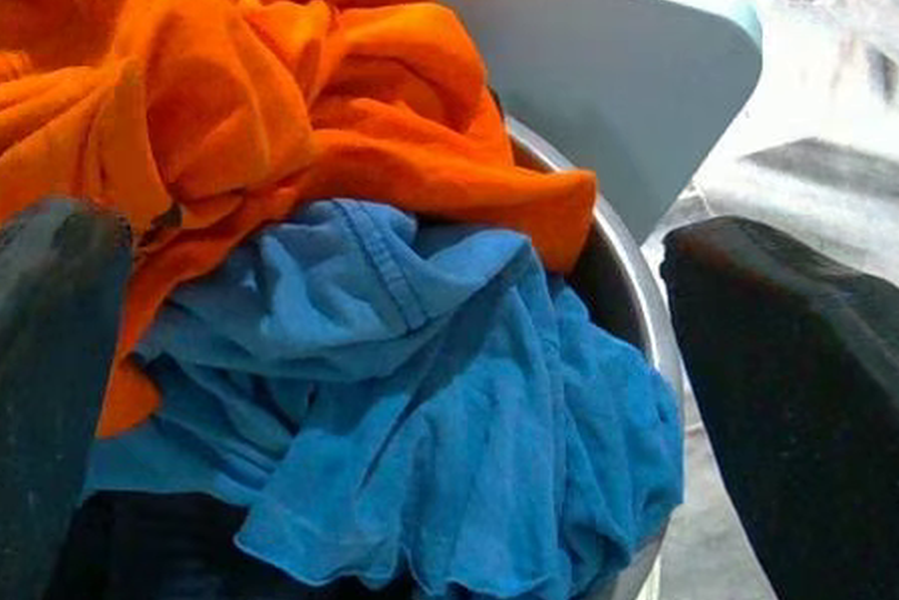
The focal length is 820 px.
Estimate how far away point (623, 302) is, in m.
0.344
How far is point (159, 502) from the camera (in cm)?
27.5
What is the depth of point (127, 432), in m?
0.265
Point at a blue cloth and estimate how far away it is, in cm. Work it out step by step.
Location: (382, 380)
Edge pixels: (330, 579), (509, 231)
Apparent span = √((509 − 330)² + (579 − 231)²) = 391 px
Physical span ≈ 12.4 cm
Depth = focal length × physical span ÷ apparent span = 820 × 12.4 ÷ 391 = 26.0 cm
